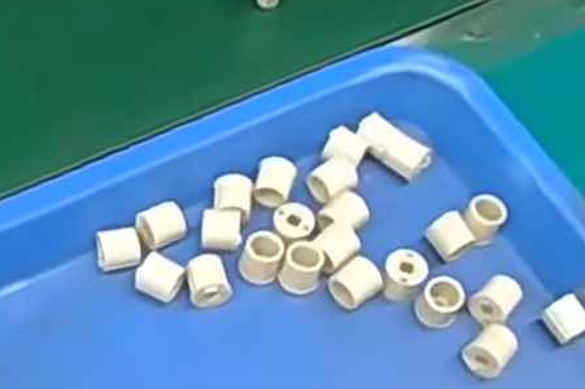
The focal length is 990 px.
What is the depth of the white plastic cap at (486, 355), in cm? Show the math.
Edges: (511, 330), (469, 373)
Real span ≈ 2.9 cm
Apparent span = √((511 - 469)² + (373 - 330)²) = 60 px
Distance from the camera = focal length × real span / apparent span = 990 × 2.9 / 60 = 47.9 cm
